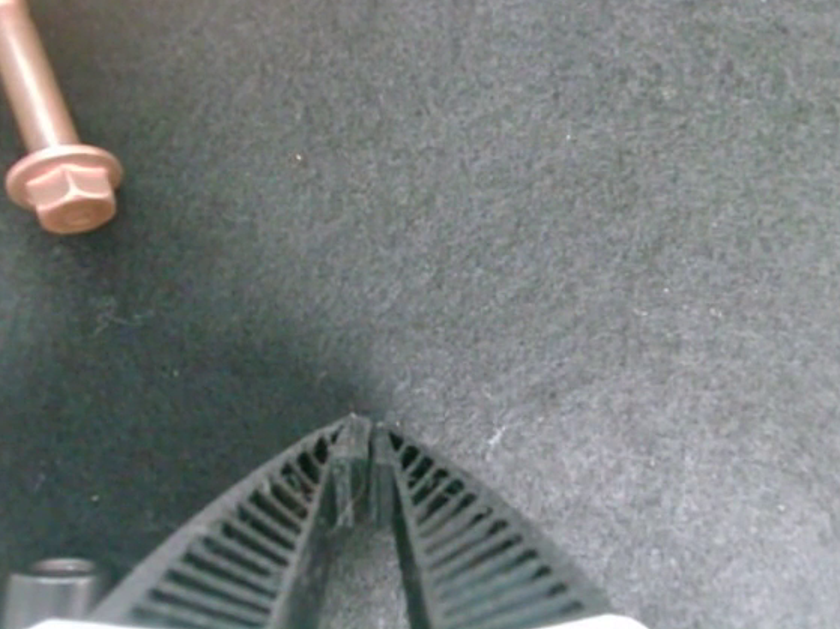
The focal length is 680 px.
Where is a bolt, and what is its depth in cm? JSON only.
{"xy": [44, 122], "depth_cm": 13.4}
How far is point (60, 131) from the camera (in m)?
0.14
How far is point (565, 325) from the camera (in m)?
0.14
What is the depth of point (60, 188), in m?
0.13
